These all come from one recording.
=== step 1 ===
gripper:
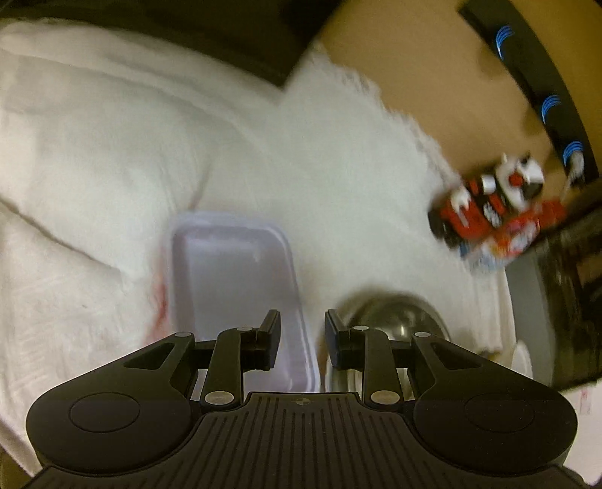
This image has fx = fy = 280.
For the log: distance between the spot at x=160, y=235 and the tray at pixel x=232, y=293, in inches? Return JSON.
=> {"estimate_in": 3.3}
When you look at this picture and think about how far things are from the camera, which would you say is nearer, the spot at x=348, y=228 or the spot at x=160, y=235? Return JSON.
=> {"estimate": "spot at x=160, y=235"}
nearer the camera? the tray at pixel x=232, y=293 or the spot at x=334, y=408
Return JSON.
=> {"estimate": "spot at x=334, y=408"}
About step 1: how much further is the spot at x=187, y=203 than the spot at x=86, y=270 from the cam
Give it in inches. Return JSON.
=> {"estimate_in": 2.2}
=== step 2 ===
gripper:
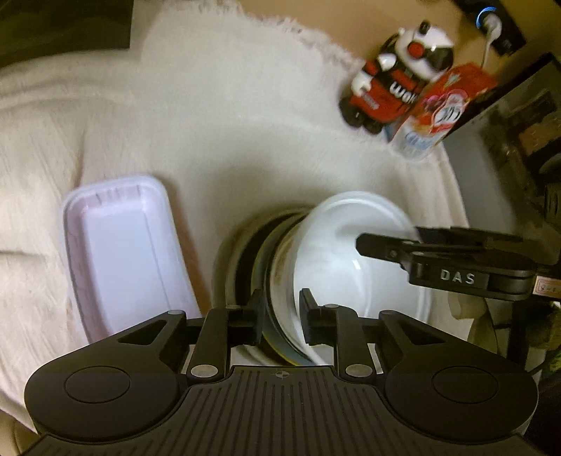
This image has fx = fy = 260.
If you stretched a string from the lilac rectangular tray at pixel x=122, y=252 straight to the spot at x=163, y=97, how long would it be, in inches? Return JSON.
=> {"estimate_in": 8.2}
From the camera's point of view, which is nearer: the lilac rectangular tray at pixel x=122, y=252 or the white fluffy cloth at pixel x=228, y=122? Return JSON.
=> {"estimate": "lilac rectangular tray"}
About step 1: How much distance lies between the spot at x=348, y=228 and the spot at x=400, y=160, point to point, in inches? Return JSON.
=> {"estimate_in": 6.5}
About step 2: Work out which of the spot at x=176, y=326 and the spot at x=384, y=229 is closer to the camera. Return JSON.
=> {"estimate": "spot at x=176, y=326"}
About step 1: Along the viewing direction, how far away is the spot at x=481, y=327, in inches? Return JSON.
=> {"estimate_in": 18.3}
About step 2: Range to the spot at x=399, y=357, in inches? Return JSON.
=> {"estimate_in": 2.6}
